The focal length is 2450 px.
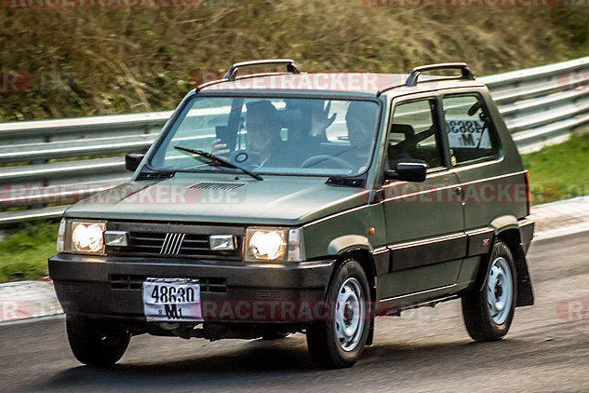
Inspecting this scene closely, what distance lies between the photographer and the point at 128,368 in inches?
620

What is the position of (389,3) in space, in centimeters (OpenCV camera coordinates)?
(212, -431, 5465)

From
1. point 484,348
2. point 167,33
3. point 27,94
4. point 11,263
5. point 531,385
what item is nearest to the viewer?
point 531,385

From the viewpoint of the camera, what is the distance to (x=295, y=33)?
46.7 m

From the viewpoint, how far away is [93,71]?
37.0 meters

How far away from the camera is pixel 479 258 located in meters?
17.9

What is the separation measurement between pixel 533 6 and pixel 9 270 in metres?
44.1

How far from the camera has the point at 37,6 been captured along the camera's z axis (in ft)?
125

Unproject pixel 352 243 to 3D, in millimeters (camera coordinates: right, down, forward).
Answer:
(351, 286, 14871)

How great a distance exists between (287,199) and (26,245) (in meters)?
10.6

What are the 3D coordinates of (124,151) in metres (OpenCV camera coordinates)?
(-1.92, -0.51, 27.67)

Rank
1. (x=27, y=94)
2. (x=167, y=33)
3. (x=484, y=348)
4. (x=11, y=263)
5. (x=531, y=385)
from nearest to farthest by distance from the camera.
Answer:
(x=531, y=385), (x=484, y=348), (x=11, y=263), (x=27, y=94), (x=167, y=33)

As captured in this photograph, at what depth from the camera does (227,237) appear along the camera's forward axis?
14.2 meters

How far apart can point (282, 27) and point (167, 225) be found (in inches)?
1256

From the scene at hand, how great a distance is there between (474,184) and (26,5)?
68.1 feet

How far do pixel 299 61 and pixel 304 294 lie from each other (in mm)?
31402

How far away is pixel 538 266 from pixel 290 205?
1091 cm

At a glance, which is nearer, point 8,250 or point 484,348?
point 484,348

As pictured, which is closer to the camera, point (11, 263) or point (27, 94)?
point (11, 263)

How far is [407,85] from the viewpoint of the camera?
17.1 metres

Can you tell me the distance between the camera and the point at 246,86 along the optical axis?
17103 mm

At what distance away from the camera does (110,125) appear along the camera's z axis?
27207 mm

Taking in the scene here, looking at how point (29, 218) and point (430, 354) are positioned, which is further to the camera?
point (29, 218)
